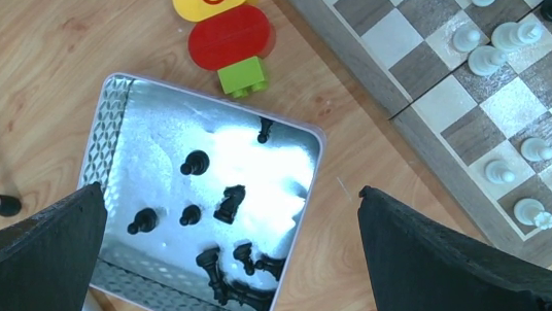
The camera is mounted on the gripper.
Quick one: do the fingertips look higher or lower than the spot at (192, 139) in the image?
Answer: lower
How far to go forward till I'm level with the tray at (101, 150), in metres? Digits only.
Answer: 0.145
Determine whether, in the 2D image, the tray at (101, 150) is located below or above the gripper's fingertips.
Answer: above
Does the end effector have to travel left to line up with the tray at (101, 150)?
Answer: yes
